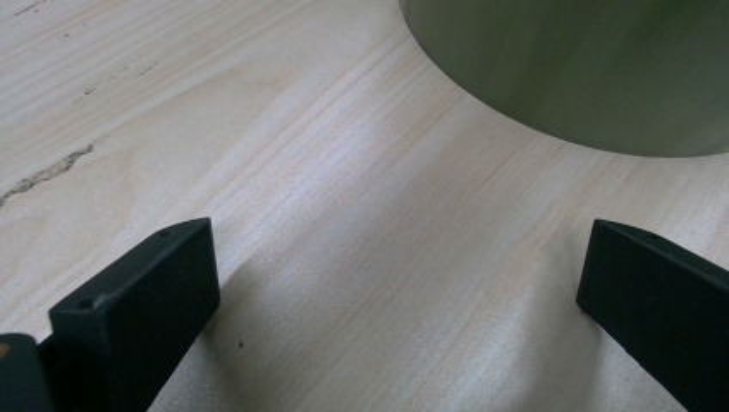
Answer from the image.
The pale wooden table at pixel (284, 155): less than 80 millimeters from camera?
no
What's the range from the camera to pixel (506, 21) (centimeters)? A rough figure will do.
10 centimeters
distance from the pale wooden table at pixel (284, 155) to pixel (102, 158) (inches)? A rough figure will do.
2 inches
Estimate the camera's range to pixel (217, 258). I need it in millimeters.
101 millimeters
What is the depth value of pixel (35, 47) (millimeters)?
139 millimeters
